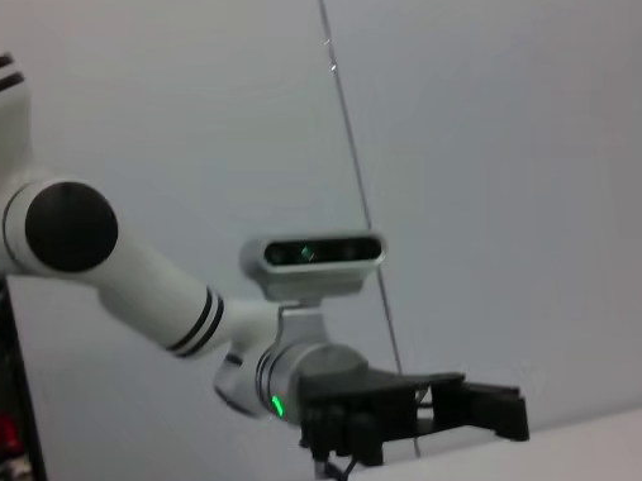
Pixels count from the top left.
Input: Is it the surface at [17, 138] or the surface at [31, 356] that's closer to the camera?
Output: The surface at [17, 138].
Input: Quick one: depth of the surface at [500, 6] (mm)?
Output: 889 millimeters.
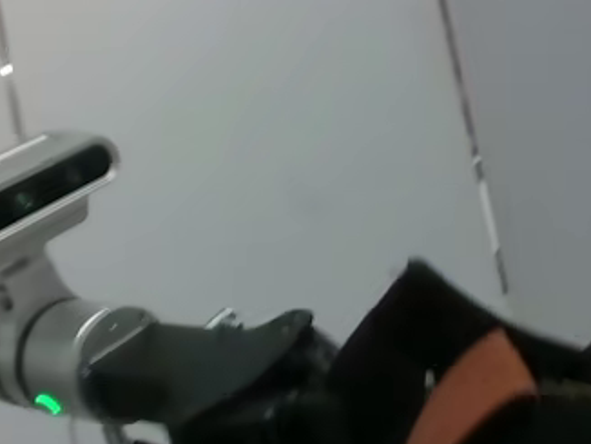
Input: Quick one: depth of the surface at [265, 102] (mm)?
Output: 968 millimeters.
